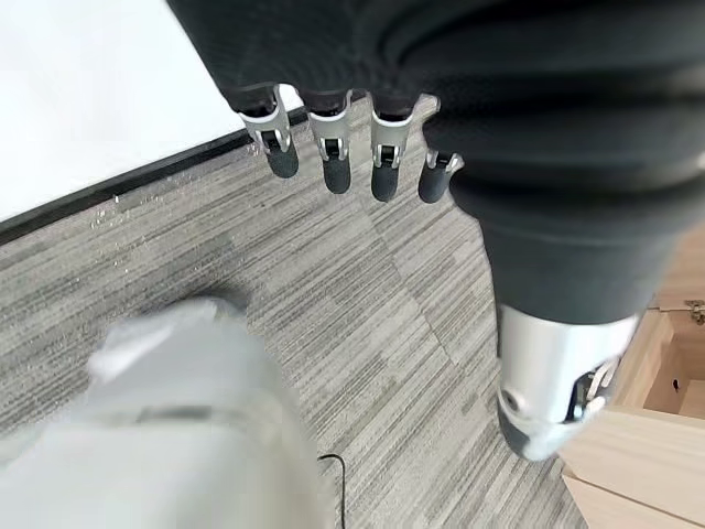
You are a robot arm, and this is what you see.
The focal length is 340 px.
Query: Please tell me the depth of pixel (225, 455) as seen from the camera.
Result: About 20.8 cm.
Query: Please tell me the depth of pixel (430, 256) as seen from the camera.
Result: About 83.7 cm.
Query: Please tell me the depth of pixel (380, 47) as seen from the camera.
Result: About 6.2 cm.
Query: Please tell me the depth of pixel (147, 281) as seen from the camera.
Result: About 55.4 cm.
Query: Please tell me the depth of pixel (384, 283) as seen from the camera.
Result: About 76.6 cm.
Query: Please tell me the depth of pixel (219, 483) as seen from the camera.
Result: About 19.6 cm.
